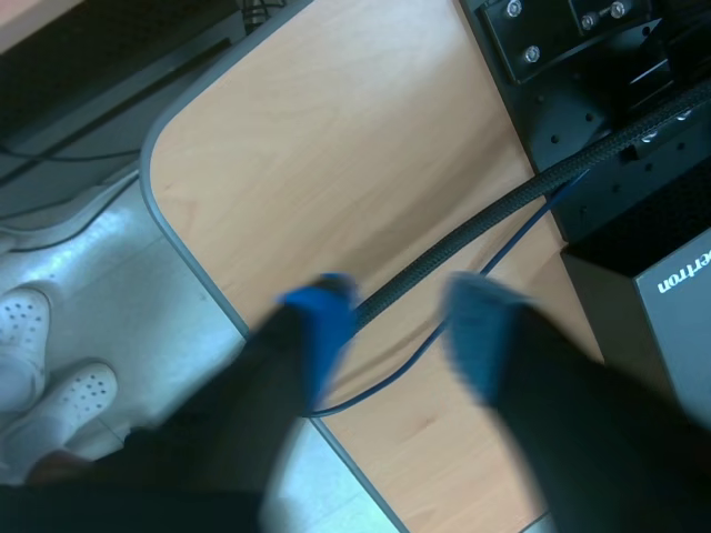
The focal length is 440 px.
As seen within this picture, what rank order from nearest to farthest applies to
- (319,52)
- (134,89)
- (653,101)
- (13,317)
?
(319,52) < (653,101) < (134,89) < (13,317)

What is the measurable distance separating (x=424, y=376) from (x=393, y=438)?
0.059 metres

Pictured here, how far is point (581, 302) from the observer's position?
355 mm

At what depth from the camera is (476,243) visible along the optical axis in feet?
1.077

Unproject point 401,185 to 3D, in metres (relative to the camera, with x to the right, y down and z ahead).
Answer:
(0.029, -0.062, 0.306)

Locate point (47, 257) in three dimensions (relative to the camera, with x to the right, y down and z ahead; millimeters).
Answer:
(-701, -40, 971)

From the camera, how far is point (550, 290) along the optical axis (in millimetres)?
352

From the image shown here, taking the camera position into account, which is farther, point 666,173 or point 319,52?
point 666,173

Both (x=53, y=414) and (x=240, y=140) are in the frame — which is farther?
(x=53, y=414)

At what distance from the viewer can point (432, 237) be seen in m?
0.319

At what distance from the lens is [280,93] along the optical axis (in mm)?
276

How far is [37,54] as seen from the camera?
0.392m

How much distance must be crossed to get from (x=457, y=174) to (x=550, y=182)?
2.47 inches

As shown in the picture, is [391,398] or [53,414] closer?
[391,398]

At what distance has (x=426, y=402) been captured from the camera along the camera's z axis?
355 millimetres

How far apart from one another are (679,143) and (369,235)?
0.813ft

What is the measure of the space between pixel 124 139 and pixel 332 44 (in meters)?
0.434

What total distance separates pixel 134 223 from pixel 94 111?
23.08 inches

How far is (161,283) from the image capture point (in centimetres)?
103.0

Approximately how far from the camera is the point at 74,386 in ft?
3.324

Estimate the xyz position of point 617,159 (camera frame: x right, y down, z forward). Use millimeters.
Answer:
(192, -86, 322)

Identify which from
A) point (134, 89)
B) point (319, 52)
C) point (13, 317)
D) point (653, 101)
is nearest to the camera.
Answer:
point (319, 52)

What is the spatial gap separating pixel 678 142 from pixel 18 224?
116.1 centimetres
